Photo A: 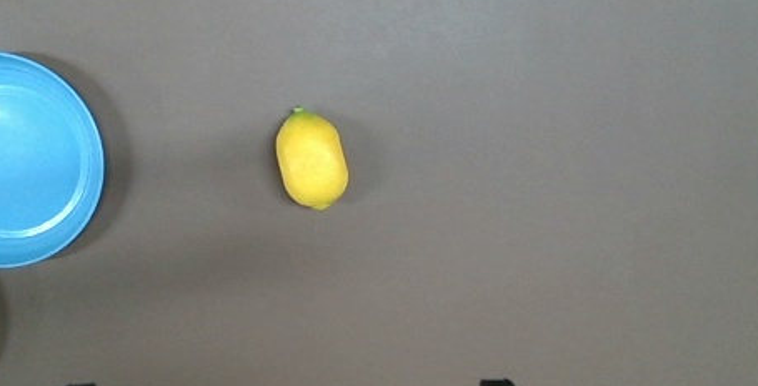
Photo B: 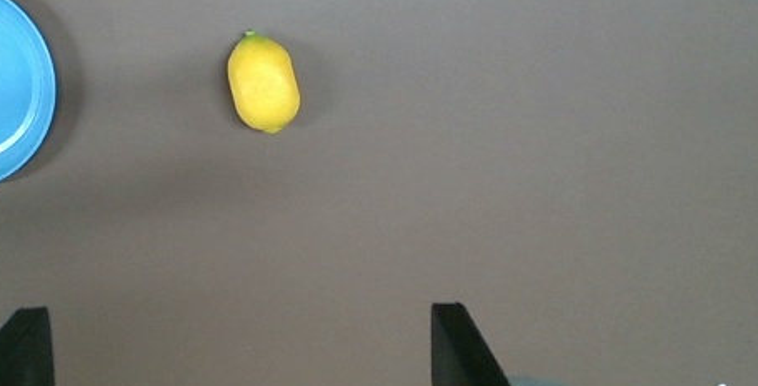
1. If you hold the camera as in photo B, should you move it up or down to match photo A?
Up
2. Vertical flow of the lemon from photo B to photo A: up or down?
Down
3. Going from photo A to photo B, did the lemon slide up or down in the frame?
Up
